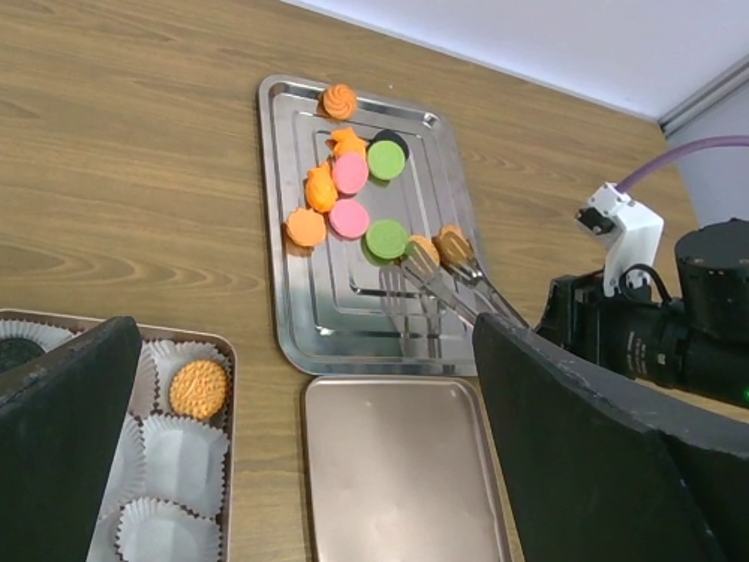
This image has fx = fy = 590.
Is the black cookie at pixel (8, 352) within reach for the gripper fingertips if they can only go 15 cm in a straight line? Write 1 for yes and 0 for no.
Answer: 0
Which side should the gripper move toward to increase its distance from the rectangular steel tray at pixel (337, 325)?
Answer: left
